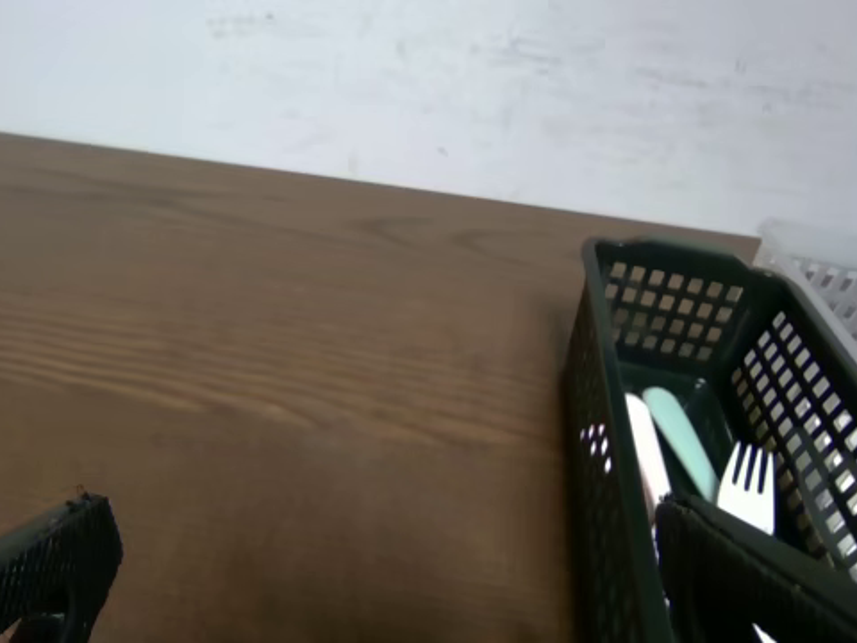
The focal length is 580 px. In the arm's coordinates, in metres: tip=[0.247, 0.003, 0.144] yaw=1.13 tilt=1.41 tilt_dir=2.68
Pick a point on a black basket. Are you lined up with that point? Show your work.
Black basket: at (700, 327)
Going straight down, the gripper lands: below the picture
Gap right in the picture ≈ 0.222 m
Gap up in the picture ≈ 0.244 m
Picture right, in the arm's axes = (cos(yaw), sin(yaw)) = (cos(1.13), sin(1.13)) = (0.427, 0.904)
Picture up, in the arm's axes = (-sin(yaw), cos(yaw)) = (-0.904, 0.427)
Move = gap right × picture right + gap up × picture up = 0.222 × (0.427, 0.904) + 0.244 × (-0.904, 0.427) = (-0.126, 0.305) m
New position = tip + move = (0.247, 0.003) + (-0.126, 0.305) = (0.121, 0.308) m
Distance to move = √((-0.126)² + 0.305²) = 0.330 m
Lined up (within 0.02 m)? 0.330 ≥ 0.02, so no
